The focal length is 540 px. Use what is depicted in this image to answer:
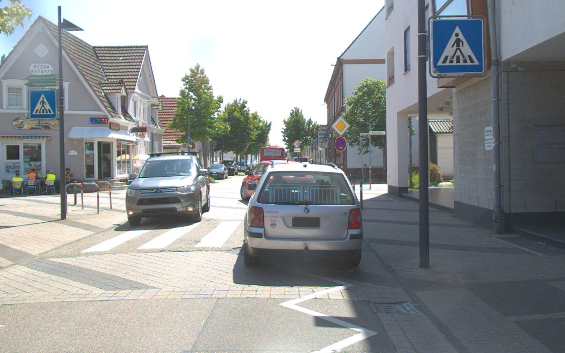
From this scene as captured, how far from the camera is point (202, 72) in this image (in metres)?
45.3

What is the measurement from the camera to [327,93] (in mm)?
67525

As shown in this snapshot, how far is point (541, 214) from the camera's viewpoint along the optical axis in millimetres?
10349

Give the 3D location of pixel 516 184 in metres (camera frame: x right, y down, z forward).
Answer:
(4.46, 0.14, 10.23)

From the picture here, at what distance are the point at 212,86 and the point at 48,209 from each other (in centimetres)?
2736

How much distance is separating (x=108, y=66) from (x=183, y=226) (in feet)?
88.8

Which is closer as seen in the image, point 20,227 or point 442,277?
point 442,277

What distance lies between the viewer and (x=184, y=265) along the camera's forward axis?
26.5ft

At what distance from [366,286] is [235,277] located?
5.71 feet

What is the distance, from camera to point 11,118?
30460 mm

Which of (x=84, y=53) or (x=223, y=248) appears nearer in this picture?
(x=223, y=248)

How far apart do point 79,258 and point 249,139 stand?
59196 millimetres

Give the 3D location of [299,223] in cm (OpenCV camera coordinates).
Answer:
(22, 58, 708)

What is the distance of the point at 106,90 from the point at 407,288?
29896 millimetres

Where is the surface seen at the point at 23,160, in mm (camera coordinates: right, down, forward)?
(-14341, -887, 30676)

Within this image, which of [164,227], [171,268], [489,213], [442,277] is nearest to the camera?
[442,277]

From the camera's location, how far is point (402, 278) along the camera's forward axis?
7217 mm

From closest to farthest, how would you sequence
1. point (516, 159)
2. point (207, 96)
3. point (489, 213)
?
1. point (516, 159)
2. point (489, 213)
3. point (207, 96)

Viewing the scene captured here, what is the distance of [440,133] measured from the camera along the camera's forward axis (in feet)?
123

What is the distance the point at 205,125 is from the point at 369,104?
15.4 metres

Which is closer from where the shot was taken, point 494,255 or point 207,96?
point 494,255

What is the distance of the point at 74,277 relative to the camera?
758 cm

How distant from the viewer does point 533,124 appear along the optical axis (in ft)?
33.9
